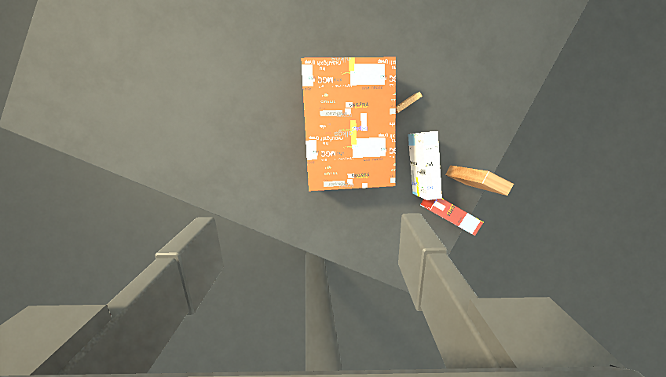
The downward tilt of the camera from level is 79 degrees.
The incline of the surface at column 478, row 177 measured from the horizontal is 90 degrees.
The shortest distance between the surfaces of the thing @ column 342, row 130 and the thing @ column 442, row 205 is 3.9 inches.
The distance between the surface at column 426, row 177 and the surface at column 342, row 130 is 6.7 inches.
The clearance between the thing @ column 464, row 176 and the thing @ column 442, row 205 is 1.8 inches.
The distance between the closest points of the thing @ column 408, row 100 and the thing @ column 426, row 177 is 1.9 inches.
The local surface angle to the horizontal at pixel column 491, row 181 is 1 degree.
